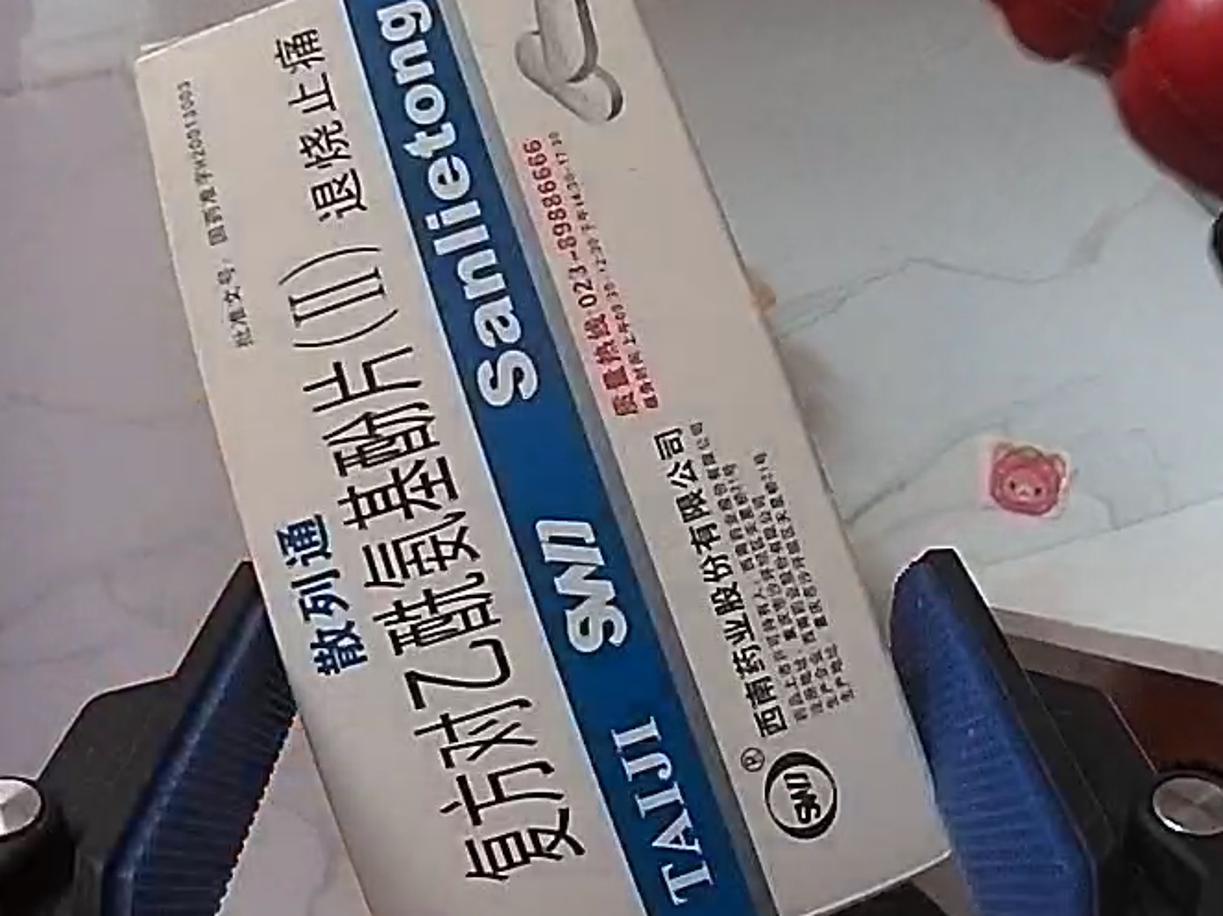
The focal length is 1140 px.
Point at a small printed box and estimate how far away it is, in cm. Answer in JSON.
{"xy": [603, 717], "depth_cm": 9.6}
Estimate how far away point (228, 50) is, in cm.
11.1
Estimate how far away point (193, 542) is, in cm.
75.0
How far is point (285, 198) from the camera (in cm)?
10.8
